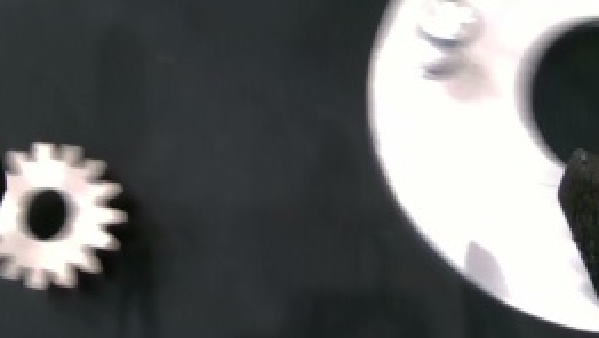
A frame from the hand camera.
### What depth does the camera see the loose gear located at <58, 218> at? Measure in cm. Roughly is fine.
21

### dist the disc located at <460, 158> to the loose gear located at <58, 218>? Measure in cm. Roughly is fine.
12

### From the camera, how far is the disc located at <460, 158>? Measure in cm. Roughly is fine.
23

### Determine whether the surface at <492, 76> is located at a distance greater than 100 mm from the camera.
yes

